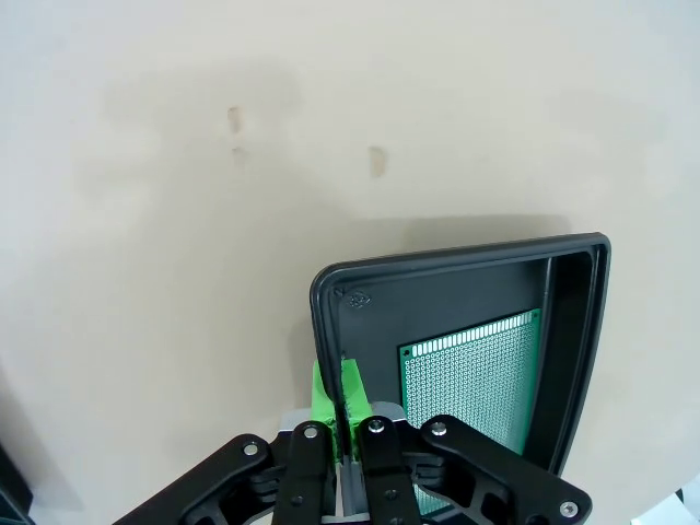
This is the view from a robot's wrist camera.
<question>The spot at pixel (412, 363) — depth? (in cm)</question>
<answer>about 16.3cm</answer>
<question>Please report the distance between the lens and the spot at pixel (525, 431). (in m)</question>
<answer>about 0.193m</answer>
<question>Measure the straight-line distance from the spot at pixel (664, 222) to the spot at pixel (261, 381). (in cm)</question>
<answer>about 25.1cm</answer>
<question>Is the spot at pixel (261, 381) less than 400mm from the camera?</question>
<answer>yes</answer>
